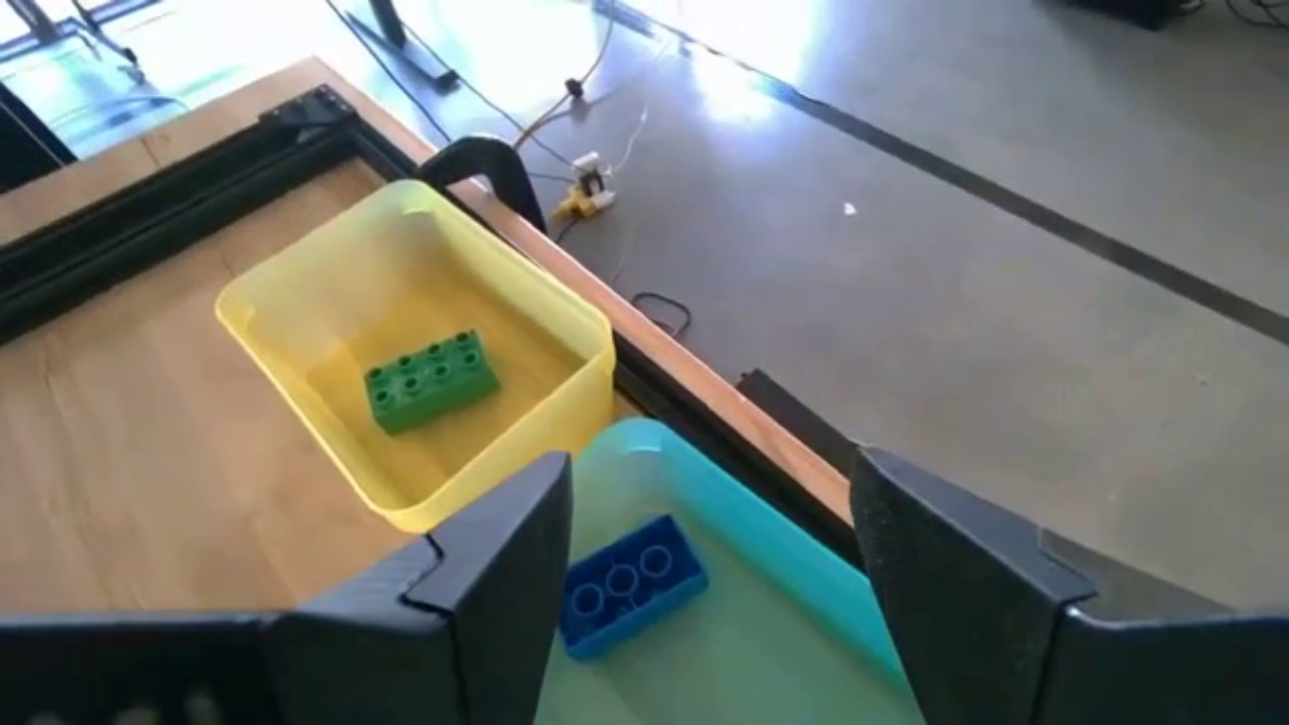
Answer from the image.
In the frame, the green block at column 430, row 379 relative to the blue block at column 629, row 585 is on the left.
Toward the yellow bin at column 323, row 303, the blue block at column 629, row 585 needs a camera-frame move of 7 inches left, 5 inches up and 4 inches forward.
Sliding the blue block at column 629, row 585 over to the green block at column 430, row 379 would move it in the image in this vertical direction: up.
